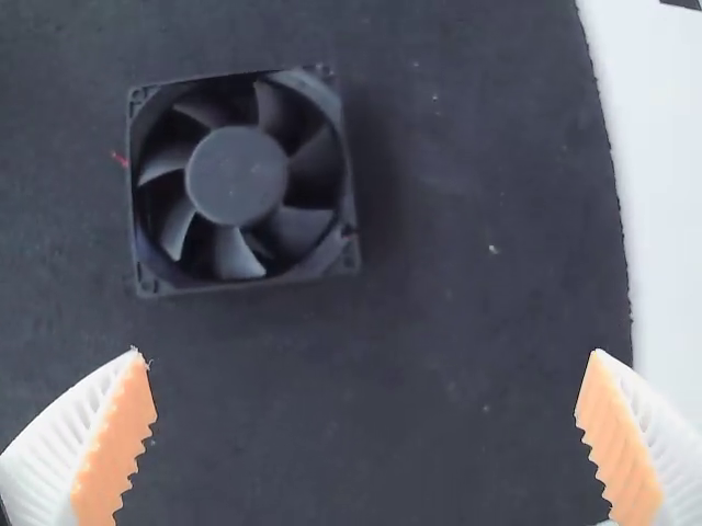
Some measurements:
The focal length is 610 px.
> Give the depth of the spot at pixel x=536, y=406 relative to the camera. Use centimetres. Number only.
28.4
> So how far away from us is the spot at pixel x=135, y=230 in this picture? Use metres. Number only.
0.234
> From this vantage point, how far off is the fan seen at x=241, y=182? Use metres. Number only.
0.229
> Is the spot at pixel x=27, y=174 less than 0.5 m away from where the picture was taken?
yes
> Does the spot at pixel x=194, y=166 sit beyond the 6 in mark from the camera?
yes
